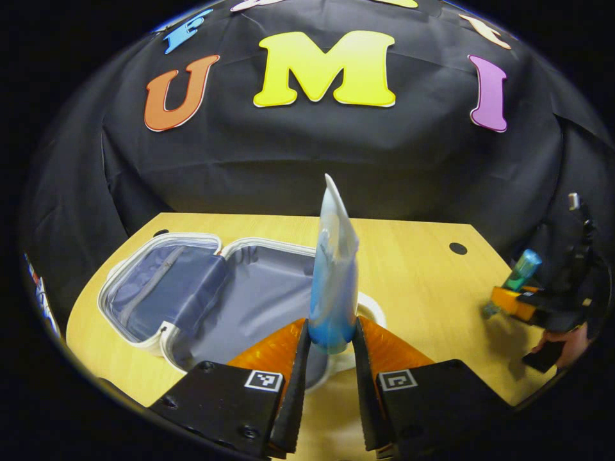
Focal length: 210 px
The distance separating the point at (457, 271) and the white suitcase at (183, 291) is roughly 0.516 meters.
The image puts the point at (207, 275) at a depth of 0.285 meters.
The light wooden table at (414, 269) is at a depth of 0.370 meters.
